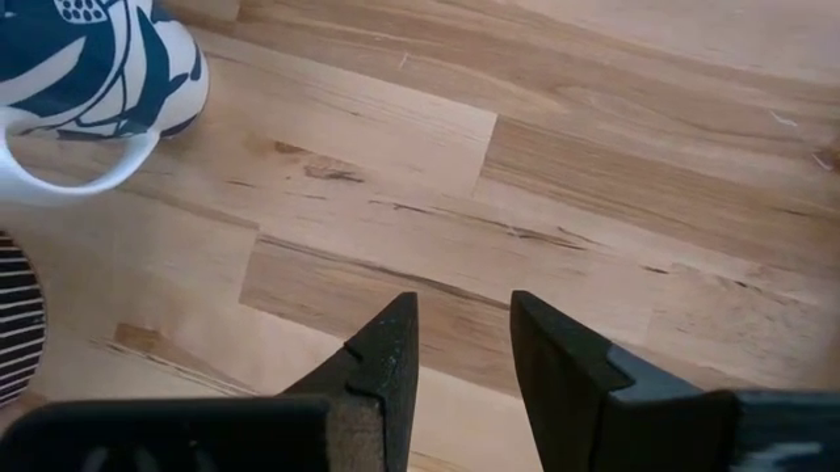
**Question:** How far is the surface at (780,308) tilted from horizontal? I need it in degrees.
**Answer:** 0 deg

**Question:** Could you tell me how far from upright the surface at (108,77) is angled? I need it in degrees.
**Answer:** 4 deg

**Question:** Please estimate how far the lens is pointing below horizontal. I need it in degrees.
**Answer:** 83 deg

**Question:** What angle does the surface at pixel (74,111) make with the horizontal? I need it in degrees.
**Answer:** 88 deg

